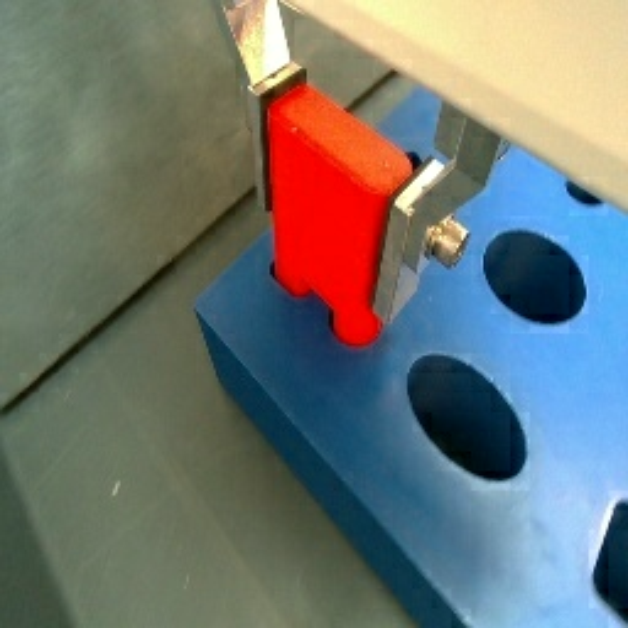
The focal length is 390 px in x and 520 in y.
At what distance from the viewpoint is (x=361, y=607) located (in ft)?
0.52

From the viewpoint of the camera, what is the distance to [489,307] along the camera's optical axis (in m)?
0.16

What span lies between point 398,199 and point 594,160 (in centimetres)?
5.2

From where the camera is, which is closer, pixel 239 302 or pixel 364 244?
pixel 364 244

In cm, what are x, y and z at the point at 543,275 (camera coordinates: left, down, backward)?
(-11.9, -1.5, -19.1)

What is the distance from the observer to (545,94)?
62 millimetres

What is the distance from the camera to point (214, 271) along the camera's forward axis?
24.9 centimetres

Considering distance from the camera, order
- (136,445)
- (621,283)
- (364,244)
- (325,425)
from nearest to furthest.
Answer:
(364,244) < (325,425) < (621,283) < (136,445)

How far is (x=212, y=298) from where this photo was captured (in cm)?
17.2

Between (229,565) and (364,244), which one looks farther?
(229,565)

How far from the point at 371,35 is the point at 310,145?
4.3 cm

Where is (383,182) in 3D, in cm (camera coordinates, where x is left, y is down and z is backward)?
(-2.3, -2.9, -11.2)

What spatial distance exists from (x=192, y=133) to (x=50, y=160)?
0.272ft

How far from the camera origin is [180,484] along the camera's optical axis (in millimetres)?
185

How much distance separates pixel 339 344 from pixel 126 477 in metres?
0.12

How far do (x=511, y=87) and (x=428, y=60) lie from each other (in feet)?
0.05

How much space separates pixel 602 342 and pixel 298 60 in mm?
246

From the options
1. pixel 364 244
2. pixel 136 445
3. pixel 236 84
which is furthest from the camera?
pixel 236 84

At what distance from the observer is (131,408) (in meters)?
0.21

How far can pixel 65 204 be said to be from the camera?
21.6 centimetres

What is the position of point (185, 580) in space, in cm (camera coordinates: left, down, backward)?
(5.3, 8.6, -16.6)

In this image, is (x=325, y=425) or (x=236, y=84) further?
(x=236, y=84)

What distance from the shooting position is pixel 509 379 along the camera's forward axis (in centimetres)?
14.5
